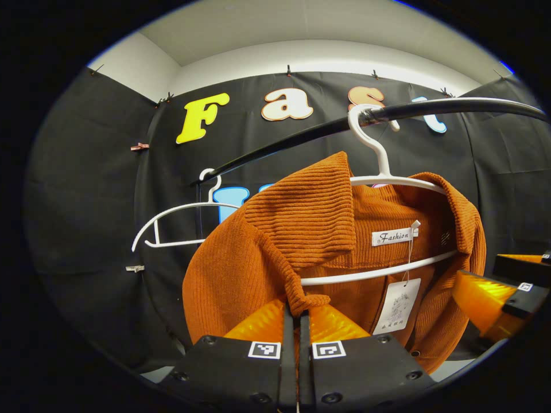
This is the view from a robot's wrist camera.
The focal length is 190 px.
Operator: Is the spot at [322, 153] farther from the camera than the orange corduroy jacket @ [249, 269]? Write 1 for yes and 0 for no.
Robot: 1
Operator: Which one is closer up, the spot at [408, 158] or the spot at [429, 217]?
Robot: spot at [429, 217]
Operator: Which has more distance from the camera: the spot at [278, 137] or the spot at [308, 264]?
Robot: spot at [278, 137]
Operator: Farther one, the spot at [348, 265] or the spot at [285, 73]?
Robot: spot at [285, 73]
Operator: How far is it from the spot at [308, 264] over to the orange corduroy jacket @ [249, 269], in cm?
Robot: 4.2
